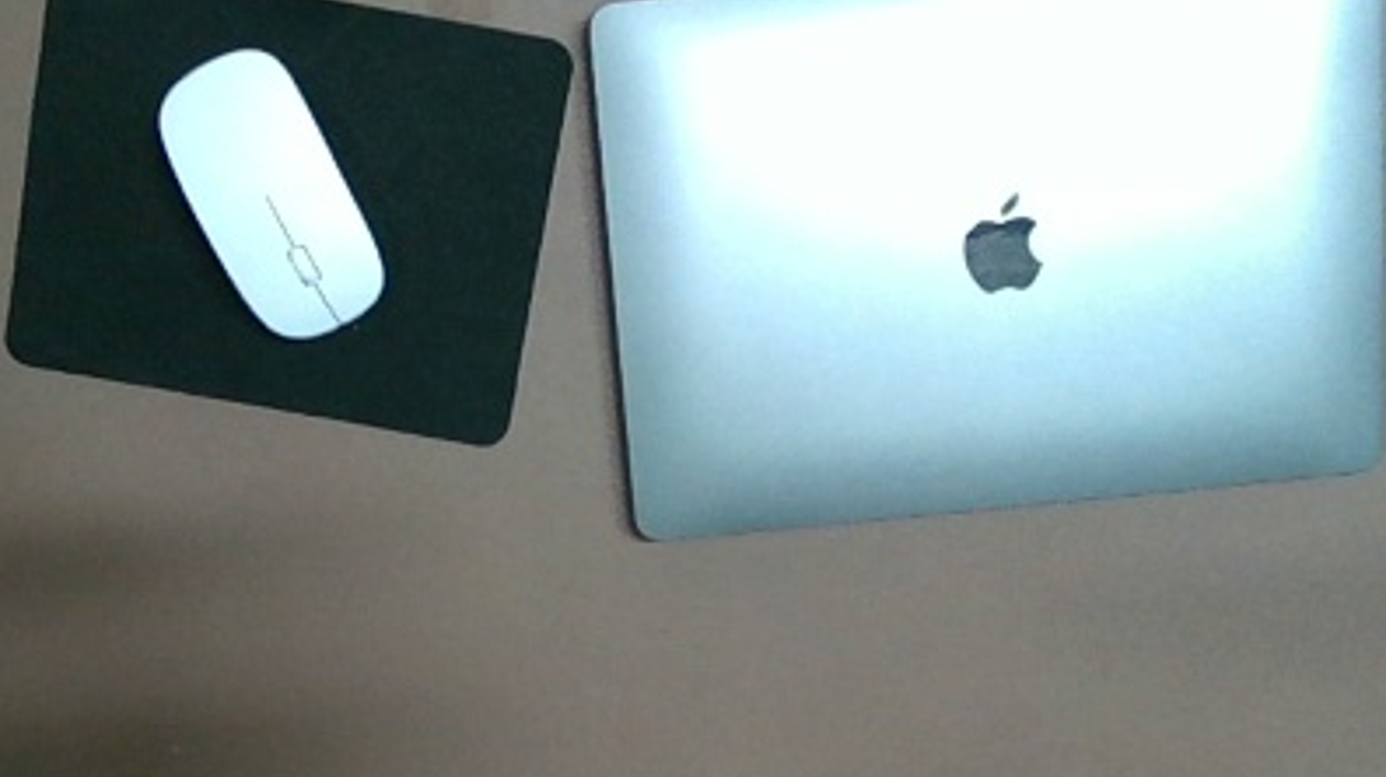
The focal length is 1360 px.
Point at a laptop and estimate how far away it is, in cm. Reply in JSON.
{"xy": [1013, 232], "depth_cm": 52.6}
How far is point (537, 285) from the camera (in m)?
0.54
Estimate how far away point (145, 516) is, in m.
0.56
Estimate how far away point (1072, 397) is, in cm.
53.6
